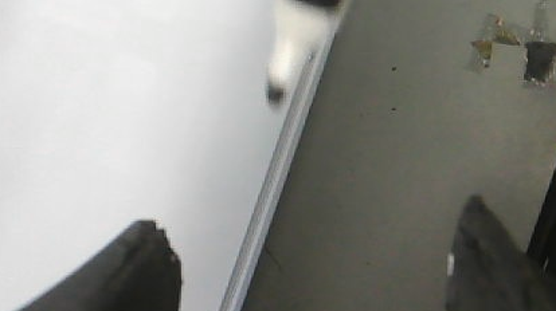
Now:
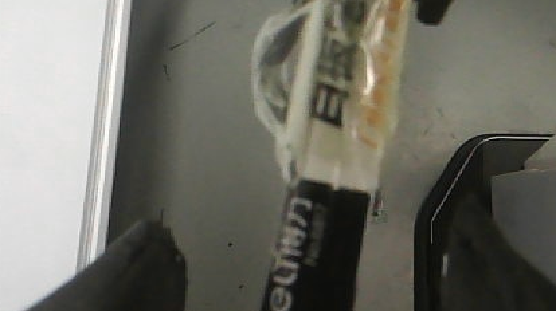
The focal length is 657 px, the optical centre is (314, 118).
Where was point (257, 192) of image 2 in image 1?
[429, 28]
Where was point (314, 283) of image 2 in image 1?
moved
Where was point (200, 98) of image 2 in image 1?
out of view
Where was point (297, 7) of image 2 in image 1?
moved
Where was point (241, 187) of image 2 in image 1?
[415, 19]
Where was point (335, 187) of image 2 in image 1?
moved
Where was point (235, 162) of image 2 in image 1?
out of view
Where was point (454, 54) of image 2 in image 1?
out of view
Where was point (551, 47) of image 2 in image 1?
out of view
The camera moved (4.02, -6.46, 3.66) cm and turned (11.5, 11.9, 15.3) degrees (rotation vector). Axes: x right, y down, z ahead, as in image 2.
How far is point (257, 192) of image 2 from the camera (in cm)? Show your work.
Match in image 1: (429, 28)
Lens distortion: small
With the camera's turn undone = (429, 28) rotated by (-11.5, -11.9, -15.3) degrees = (282, 151)
Parallax in y = 151 - 192 = -41 px
Pixels from centre = 151 - 118 = 33 px
Depth = (focal length * move down - pixels from centre * move ahead) / parallax = (657 * (-6.46) - 33 * 3.66) / (-41) = (-4244.22 - 120.78) / (-41) = -4365 / (-41) = 106.5 cm
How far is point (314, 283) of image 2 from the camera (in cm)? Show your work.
Match in image 1: it moved, so can't triangulate
Estimated depth ≈ 11.1 cm
